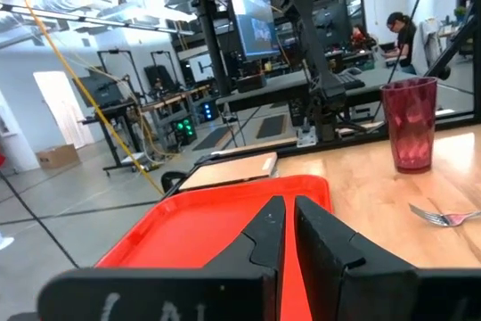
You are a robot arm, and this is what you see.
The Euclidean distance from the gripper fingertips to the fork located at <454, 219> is 36.7 cm.
